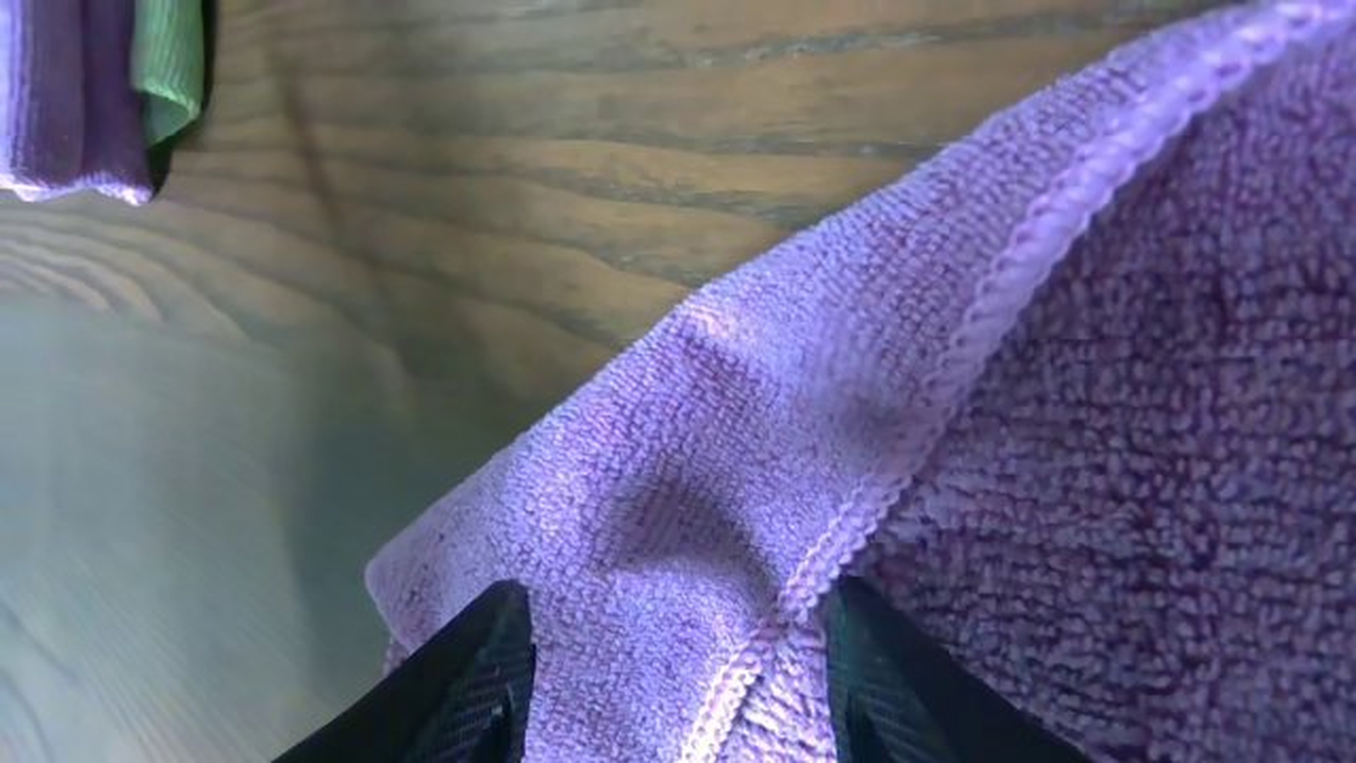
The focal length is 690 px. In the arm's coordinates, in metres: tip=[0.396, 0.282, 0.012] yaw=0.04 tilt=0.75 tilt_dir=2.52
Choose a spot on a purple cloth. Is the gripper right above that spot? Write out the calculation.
Purple cloth: at (890, 424)
Going straight down, the gripper lands at: (734, 600)
Error right in the picture ≈ 0.024 m
Error up in the picture ≈ 0.029 m
Picture right, in the arm's axes = (cos(yaw), sin(yaw)) = (cos(0.04), sin(0.04)) = (0.999, 0.040)
Picture up, in the arm's axes = (-sin(yaw), cos(yaw)) = (-0.040, 0.999)
Move = error right × picture right + error up × picture up = 0.024 × (0.999, 0.040) + 0.029 × (-0.040, 0.999) = (0.023, 0.030) m
Goal = tip + move = (0.396, 0.282) + (0.023, 0.030) = (0.419, 0.312) m
Length of the move = √(0.023² + 0.030²) = 0.038 m
Lined up (within 0.02 m)? 0.038 ≥ 0.02, so no
